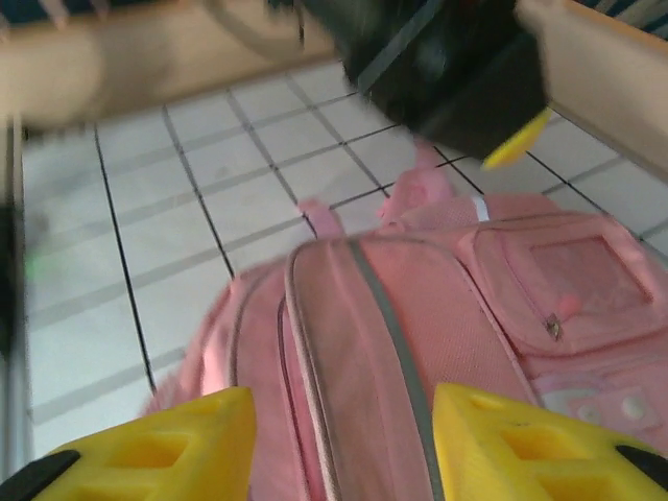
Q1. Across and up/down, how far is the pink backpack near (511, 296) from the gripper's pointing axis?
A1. right: 13.5 cm, down: 9.8 cm

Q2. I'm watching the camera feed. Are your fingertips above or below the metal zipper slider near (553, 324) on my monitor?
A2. below

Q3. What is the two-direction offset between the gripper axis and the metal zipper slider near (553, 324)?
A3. right: 16.0 cm, down: 10.9 cm

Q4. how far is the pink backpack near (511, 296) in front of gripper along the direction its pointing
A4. 20.2 cm

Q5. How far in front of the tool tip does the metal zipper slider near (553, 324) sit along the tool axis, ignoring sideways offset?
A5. 18.2 cm

